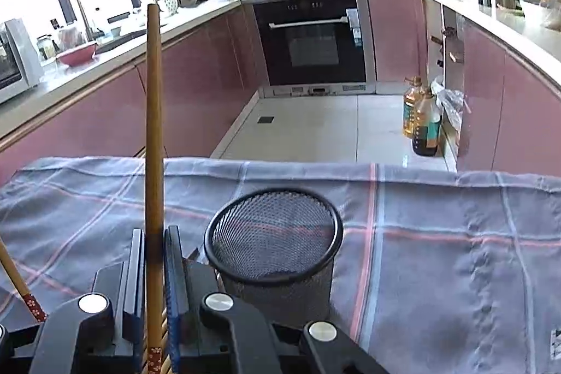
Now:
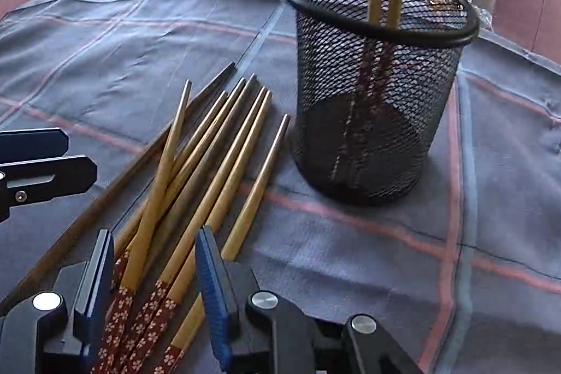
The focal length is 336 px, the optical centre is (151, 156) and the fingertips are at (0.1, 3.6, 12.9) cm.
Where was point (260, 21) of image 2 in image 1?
[221, 203]
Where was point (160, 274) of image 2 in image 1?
out of view
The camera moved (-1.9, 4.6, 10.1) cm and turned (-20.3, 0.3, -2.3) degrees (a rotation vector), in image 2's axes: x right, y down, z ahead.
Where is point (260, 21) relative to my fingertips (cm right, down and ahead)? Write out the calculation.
Match in image 1: (221, 203)
Lens distortion: too large to triangulate
Depth ≈ 28.2 cm
Right of the camera ≈ 10.1 cm
Down from the camera ≈ -12.6 cm
Offset = (right, down, depth) - fingertips = (10.1, -12.6, 28.2) - (0.1, 3.6, 12.9) = (10.0, -16.2, 15.3) cm
Would closing now pinch that exact spot? no
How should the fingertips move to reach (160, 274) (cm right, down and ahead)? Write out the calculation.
Match in image 1: out of view, so can't triangulate
Depth ≈ 15.0 cm
Right of the camera ≈ 0.4 cm
Down from the camera ≈ 5.5 cm
Offset = (right, down, depth) - fingertips = (0.4, 5.5, 15.0) - (0.1, 3.6, 12.9) = (0.3, 1.9, 2.1) cm
Would closing now pinch that exact spot? no
